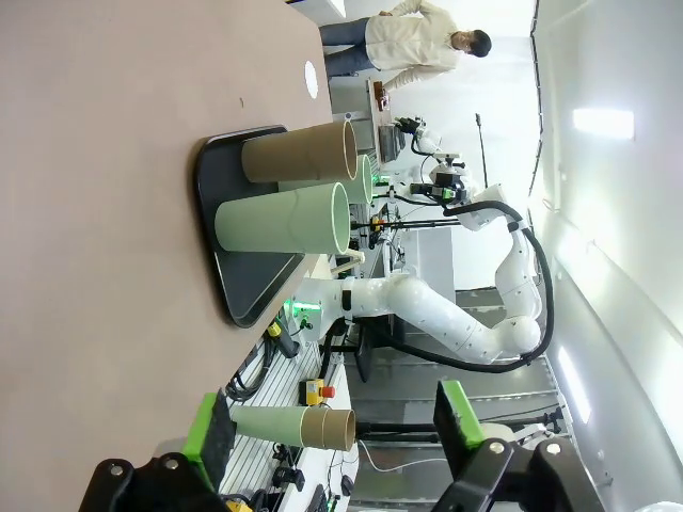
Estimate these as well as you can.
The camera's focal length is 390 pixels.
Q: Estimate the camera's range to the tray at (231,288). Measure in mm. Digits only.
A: 520
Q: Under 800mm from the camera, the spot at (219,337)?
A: Yes
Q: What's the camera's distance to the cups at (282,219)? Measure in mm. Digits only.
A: 428
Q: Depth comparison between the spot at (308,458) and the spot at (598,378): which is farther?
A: spot at (598,378)
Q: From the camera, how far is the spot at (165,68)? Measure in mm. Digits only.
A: 376
